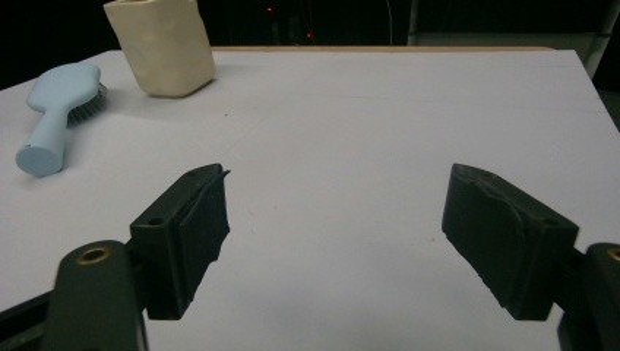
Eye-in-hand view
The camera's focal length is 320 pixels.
<question>Estimate how far from the lens the hairbrush at x=56, y=122 is. Use centimetres. Format: JSON</question>
<answer>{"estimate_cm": 30.2}</answer>
<question>Is the camera closer to the surface at x=433, y=187 than to the cup at x=160, y=47? Format: JSON</question>
<answer>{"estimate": true}</answer>
<question>In terms of distance to the camera, which is greater: the surface at x=552, y=87 or the surface at x=34, y=123? Format: JSON</question>
<answer>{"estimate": "surface at x=34, y=123"}</answer>
<question>How far does the surface at x=301, y=76 lie from the point of view of this shot in centimetres? Format: JSON</question>
<answer>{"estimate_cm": 39.7}</answer>
<question>Please report the distance between the lens and the surface at x=111, y=139. Use centimetres. Format: JSON</question>
<answer>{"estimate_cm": 31.9}</answer>
<question>In this picture, how far from the camera is the surface at x=380, y=227 in centimetres? Format: JSON</question>
<answer>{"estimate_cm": 18.3}</answer>
<question>How much is the distance from the hairbrush at x=56, y=122 to the cup at x=160, y=47 in centimetres? Format: JSON</question>
<answer>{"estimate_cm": 12.7}</answer>
